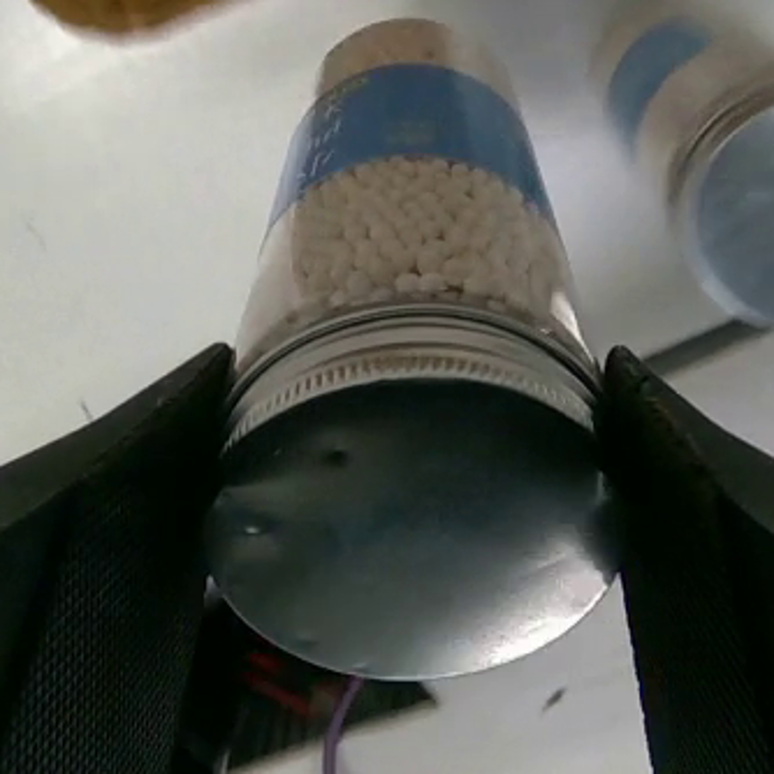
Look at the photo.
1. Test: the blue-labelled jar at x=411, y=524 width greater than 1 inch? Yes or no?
yes
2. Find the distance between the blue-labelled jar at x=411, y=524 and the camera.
about 0.118 metres
